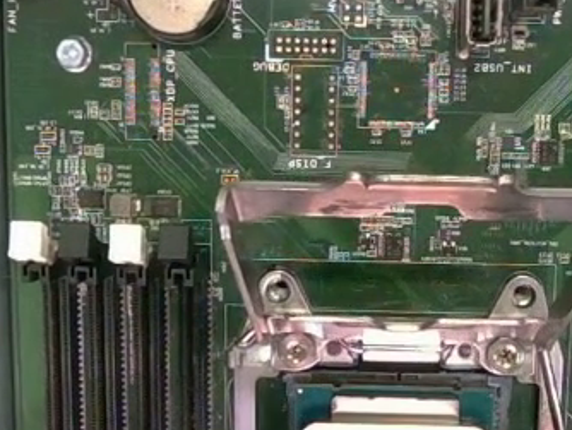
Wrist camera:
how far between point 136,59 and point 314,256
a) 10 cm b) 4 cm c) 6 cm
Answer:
c
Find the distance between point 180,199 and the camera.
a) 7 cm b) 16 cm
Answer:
b
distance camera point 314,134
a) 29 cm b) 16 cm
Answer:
b
